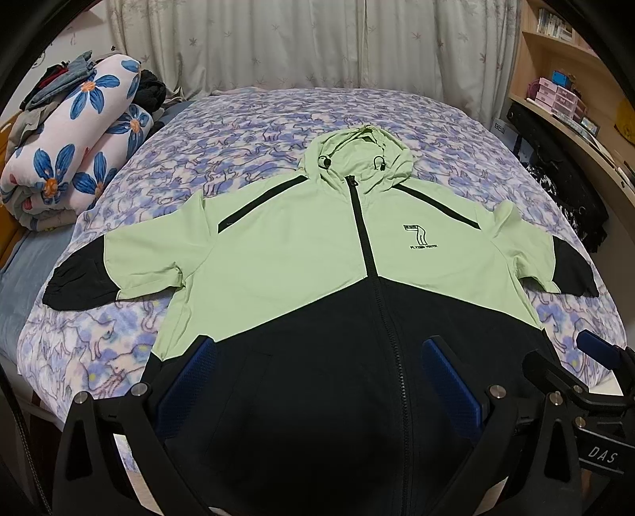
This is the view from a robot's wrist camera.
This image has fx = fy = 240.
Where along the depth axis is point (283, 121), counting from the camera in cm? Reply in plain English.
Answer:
Close to 68.5 cm.
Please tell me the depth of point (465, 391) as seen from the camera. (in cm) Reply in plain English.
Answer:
It's about 6.5 cm away.
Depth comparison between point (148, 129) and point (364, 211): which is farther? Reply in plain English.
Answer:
That's point (148, 129).
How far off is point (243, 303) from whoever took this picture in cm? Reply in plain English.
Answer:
Looks like 29.9 cm.
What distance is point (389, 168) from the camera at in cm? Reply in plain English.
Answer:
Maybe 48.2 cm.
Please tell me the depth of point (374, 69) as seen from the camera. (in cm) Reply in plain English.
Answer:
Roughly 99.9 cm from the viewpoint.
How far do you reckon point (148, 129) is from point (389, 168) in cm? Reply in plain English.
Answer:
About 96.9 cm, straight-line.
